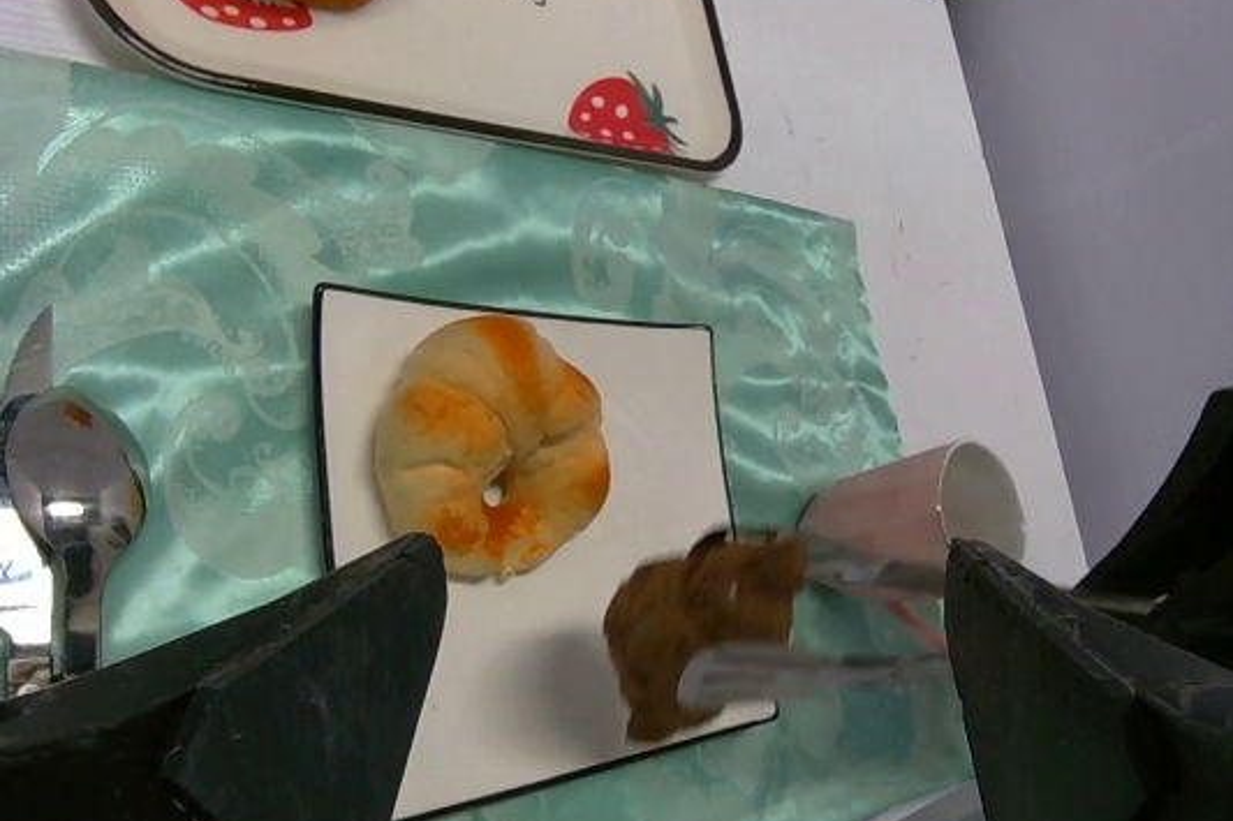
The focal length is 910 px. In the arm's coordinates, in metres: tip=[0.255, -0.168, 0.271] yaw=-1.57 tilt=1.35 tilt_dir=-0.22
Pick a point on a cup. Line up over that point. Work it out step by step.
Cup: at (903, 512)
Spot straight below the gripper: (227, 691)
Error right in the image ≈ 0.286 m
Error up in the image ≈ 0.111 m
Image right, in the arm's axes = (cos(yaw), sin(yaw)) = (cos(-1.57), sin(-1.57)) = (0.001, -1.000)
Image up, in the arm's axes = (-sin(yaw), cos(yaw)) = (1.000, 0.001)
Move = error right * image right + error up * image up = 0.286 * (0.001, -1.000) + 0.111 * (1.000, 0.001) = (0.111, -0.286) m
Target = tip + move = (0.255, -0.168) + (0.111, -0.286) = (0.366, -0.454) m
Length of the move = sqrt(0.111^2 + (-0.286)^2) = 0.307 m
Already lined up (within 0.02 m)? 0.307 >= 0.02, so no
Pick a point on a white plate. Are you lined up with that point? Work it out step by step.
White plate: at (486, 38)
Spot straight below the gripper: (227, 691)
Error right in the image ≈ 0.058 m
Error up in the image ≈ 0.337 m
Image right, in the arm's axes = (cos(yaw), sin(yaw)) = (cos(-1.57), sin(-1.57)) = (0.001, -1.000)
Image up, in the arm's axes = (-sin(yaw), cos(yaw)) = (1.000, 0.001)
Move = error right * image right + error up * image up = 0.058 * (0.001, -1.000) + 0.337 * (1.000, 0.001) = (0.337, -0.058) m
Target = tip + move = (0.255, -0.168) + (0.337, -0.058) = (0.592, -0.226) m
Length of the move = sqrt(0.337^2 + (-0.058)^2) = 0.342 m
Lined up (within 0.02 m)? 0.342 >= 0.02, so no
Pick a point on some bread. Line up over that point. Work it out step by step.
Bread: at (486, 408)
Spot straight below the gripper: (227, 691)
Error right in the image ≈ 0.061 m
Error up in the image ≈ 0.112 m
Image right, in the arm's axes = (cos(yaw), sin(yaw)) = (cos(-1.57), sin(-1.57)) = (0.001, -1.000)
Image up, in the arm's axes = (-sin(yaw), cos(yaw)) = (1.000, 0.001)
Move = error right * image right + error up * image up = 0.061 * (0.001, -1.000) + 0.112 * (1.000, 0.001) = (0.112, -0.061) m
Target = tip + move = (0.255, -0.168) + (0.112, -0.061) = (0.367, -0.229) m
Length of the move = sqrt(0.112^2 + (-0.061)^2) = 0.128 m
Already lined up (within 0.02 m)? 0.128 >= 0.02, so no
